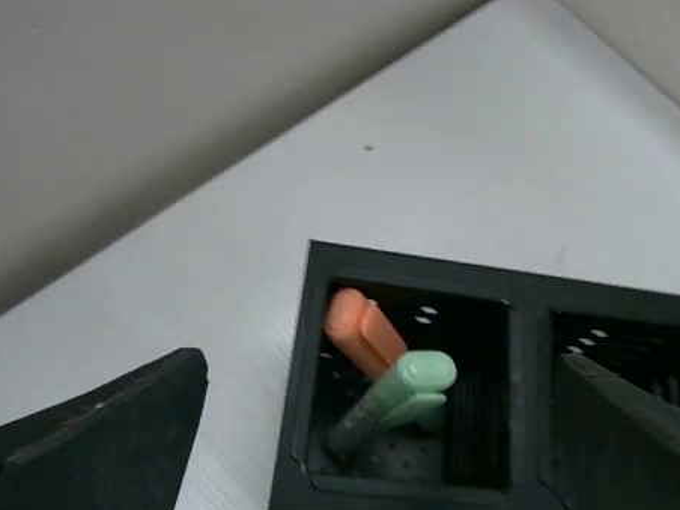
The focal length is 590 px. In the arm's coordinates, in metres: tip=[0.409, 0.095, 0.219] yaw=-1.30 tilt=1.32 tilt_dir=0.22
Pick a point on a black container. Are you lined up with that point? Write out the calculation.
Black container: at (489, 474)
Spot straight below the gripper: (312, 475)
Offset right in the picture ~ 0.065 m
Offset up in the picture ~ -0.012 m
Picture right, in the arm's axes = (cos(yaw), sin(yaw)) = (cos(-1.30), sin(-1.30)) = (0.267, -0.964)
Picture up, in the arm's axes = (-sin(yaw), cos(yaw)) = (0.964, 0.267)
Move = offset right * picture right + offset up * picture up = 0.065 * (0.267, -0.964) + (-0.012) * (0.964, 0.267) = (0.006, -0.066) m
New position = tip + move = (0.409, 0.095) + (0.006, -0.066) = (0.415, 0.029) m
Distance to move = sqrt(0.006**2 + (-0.066)**2) = 0.066 m
Lined up (within 0.02 m)? 0.066 >= 0.02, so no
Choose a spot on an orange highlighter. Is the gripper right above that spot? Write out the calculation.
Orange highlighter: at (360, 328)
Spot straight below the gripper: (312, 475)
Offset right in the picture ~ 0.005 m
Offset up in the picture ~ 0.037 m
Picture right, in the arm's axes = (cos(yaw), sin(yaw)) = (cos(-1.30), sin(-1.30)) = (0.267, -0.964)
Picture up, in the arm's axes = (-sin(yaw), cos(yaw)) = (0.964, 0.267)
Move = offset right * picture right + offset up * picture up = 0.005 * (0.267, -0.964) + 0.037 * (0.964, 0.267) = (0.037, 0.005) m
New position = tip + move = (0.409, 0.095) + (0.037, 0.005) = (0.446, 0.100) m
Distance to move = sqrt(0.037**2 + 0.005**2) = 0.037 m
Lined up (within 0.02 m)? 0.037 >= 0.02, so no
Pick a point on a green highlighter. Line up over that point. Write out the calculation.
Green highlighter: at (409, 391)
Spot straight below the gripper: (312, 475)
Offset right in the picture ~ 0.023 m
Offset up in the picture ~ 0.010 m
Picture right, in the arm's axes = (cos(yaw), sin(yaw)) = (cos(-1.30), sin(-1.30)) = (0.267, -0.964)
Picture up, in the arm's axes = (-sin(yaw), cos(yaw)) = (0.964, 0.267)
Move = offset right * picture right + offset up * picture up = 0.023 * (0.267, -0.964) + 0.010 * (0.964, 0.267) = (0.016, -0.020) m
New position = tip + move = (0.409, 0.095) + (0.016, -0.020) = (0.425, 0.075) m
Distance to move = sqrt(0.016**2 + (-0.020)**2) = 0.026 m
Lined up to begin with (within 0.02 m)? 0.026 >= 0.02, so no
